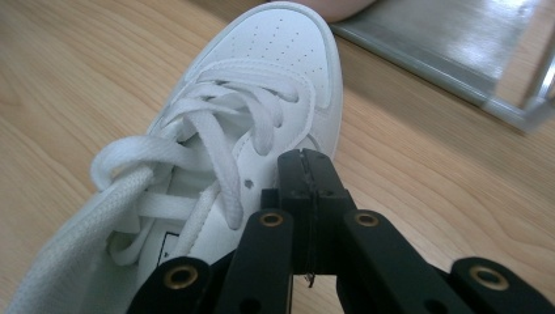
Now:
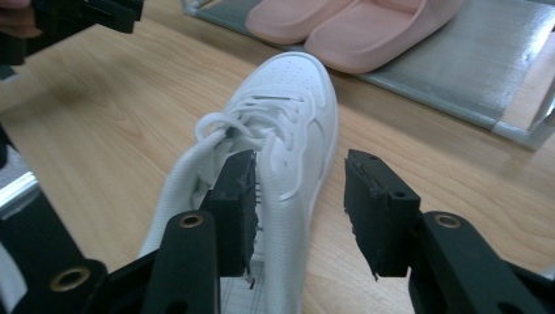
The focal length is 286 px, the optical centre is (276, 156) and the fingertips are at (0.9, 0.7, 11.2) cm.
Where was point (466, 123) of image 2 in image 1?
[454, 97]
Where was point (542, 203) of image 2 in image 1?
[531, 201]
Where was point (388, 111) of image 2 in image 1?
[361, 77]
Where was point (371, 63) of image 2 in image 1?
[343, 9]
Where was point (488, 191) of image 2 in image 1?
[474, 187]
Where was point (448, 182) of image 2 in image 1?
[429, 175]
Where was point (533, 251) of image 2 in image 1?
[519, 263]
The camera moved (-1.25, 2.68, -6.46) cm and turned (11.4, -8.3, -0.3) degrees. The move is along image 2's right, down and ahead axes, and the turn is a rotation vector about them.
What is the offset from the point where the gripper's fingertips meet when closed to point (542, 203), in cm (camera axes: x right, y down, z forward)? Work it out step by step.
Match in image 1: (531, 201)
Lens distortion: small
With the camera's turn undone = (531, 201) rotated by (-11.4, 8.3, 0.3) degrees = (637, 277)
Parallax in x = 637 - 542 = 95 px
Pixels from centre = 637 - 276 = 361 px
Depth = (focal length · move right - pixels from centre · move ahead) / parallax = (286 · (-1.25) - 361 · (-6.46)) / 95 = (-357.5 - (-2332.06)) / 95 = 1974.56 / 95 = 20.8 cm
Right of the camera ≈ 19.6 cm
Down from the camera ≈ 3.5 cm
From the fingertips = (right, down, depth) - fingertips = (19.6, 3.5, 20.8) - (0.9, 0.7, 11.2) = (18.7, 2.8, 9.6) cm
Between the fingers? no
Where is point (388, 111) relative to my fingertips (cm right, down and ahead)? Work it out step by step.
Match in image 1: (361, 77)
Lens distortion: small
With the camera's turn undone = (361, 77) rotated by (-11.4, 8.3, 0.3) degrees = (405, 134)
Parallax in y = 134 - 111 = 23 px
Pixels from centre = 134 - 156 = -22 px
Depth = (focal length · move down - pixels from centre · move ahead) / parallax = (286 · 2.68 - (-22) · (-6.46)) / 23 = (766.48 - 142.12) / 23 = 624.36 / 23 = 27.1 cm
Right of the camera = (x - centre x) · depth / focal length = (388 - 276) · 27.1 / 286 = 10.6 cm
Down from the camera = (y - centre y) · depth / focal length = (111 - 156) · 27.1 / 286 = -4.3 cm
From the fingertips = (right, down, depth) - fingertips = (10.6, -4.3, 27.1) - (0.9, 0.7, 11.2) = (9.7, -5.0, 15.9) cm
Between the fingers? no
